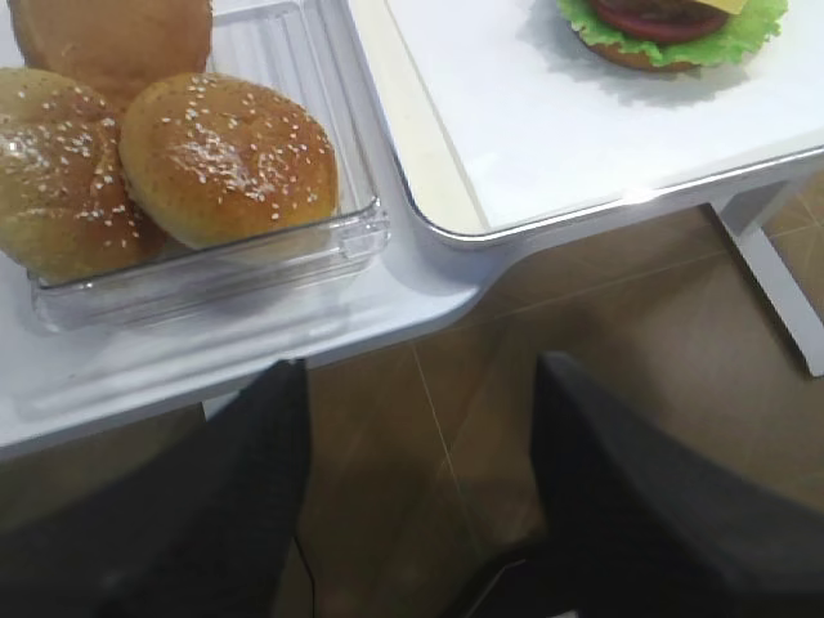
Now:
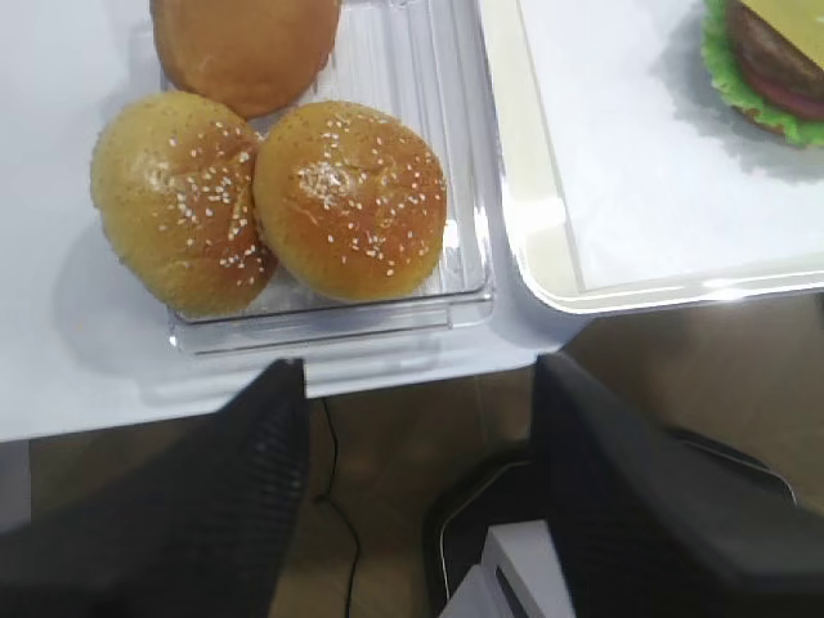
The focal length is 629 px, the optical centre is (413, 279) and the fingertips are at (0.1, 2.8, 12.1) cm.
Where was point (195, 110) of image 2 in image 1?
[51, 77]
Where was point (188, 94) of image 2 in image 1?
[48, 72]
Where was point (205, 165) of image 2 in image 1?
[60, 118]
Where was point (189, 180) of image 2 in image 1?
[40, 128]
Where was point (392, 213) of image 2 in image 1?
[270, 158]
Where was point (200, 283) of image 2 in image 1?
[59, 237]
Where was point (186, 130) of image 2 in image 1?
[38, 87]
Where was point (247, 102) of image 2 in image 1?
[120, 95]
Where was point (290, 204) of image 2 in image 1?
[155, 151]
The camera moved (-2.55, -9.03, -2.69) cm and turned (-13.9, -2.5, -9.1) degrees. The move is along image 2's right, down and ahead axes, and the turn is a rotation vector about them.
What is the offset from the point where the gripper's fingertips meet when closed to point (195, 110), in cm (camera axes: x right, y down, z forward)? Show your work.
Same point in image 1: (51, 77)
Lens distortion: small
With the camera's turn undone = (51, 77) rotated by (13.9, 2.5, 9.1) degrees = (96, -163)
Shift in y = -163 − 110 = -273 px
Pixels from centre = -163 − 279 = -442 px
Depth = (focal length × move down − pixels from centre × move ahead) ÷ shift = (629 × (-9.03) − (-442) × (-2.69)) ÷ (-273) = (-5679.87 − 1188.98) ÷ (-273) = -6868.85 ÷ (-273) = 25.2 cm
Right of the camera = (x − centre x) × depth ÷ focal length = (195 − 413) × 25.2 ÷ 629 = -8.7 cm
Down from the camera = (y − centre y) × depth ÷ focal length = (110 − 279) × 25.2 ÷ 629 = -6.8 cm
Offset = (right, down, depth) − fingertips = (-8.7, -6.8, 25.2) − (0.1, 2.8, 12.1) = (-8.8, -9.6, 13.1) cm
If I closed now, would that point be between the fingertips? no
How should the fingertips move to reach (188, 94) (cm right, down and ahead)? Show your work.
Same point in image 1: (48, 72)
Lens distortion: small
With the camera's turn undone = (48, 72) rotated by (13.9, 2.5, 9.1) degrees = (93, -170)
Shift in y = -170 − 94 = -264 px
Pixels from centre = -170 − 279 = -449 px
Depth = (focal length × move down − pixels from centre × move ahead) ÷ shift = (629 × (-9.03) − (-449) × (-2.69)) ÷ (-264) = (-5679.87 − 1207.81) ÷ (-264) = -6887.68 ÷ (-264) = 26.1 cm
Right of the camera ≈ -9.2 cm
Down from the camera ≈ -7.6 cm
Offset = (right, down, depth) − fingertips = (-9.2, -7.6, 26.1) − (0.1, 2.8, 12.1) = (-9.3, -10.4, 14.0) cm
If I closed now, would that point be between the fingertips? no
